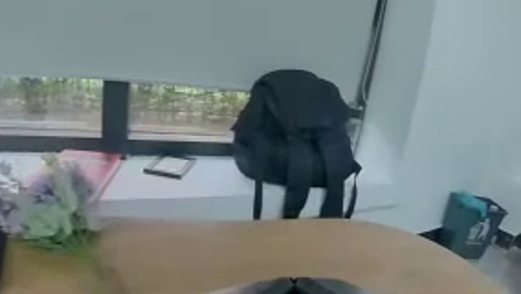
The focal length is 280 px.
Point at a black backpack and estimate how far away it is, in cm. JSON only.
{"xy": [296, 140], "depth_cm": 77.9}
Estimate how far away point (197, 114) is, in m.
0.94
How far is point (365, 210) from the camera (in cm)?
95.4
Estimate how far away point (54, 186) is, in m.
0.29
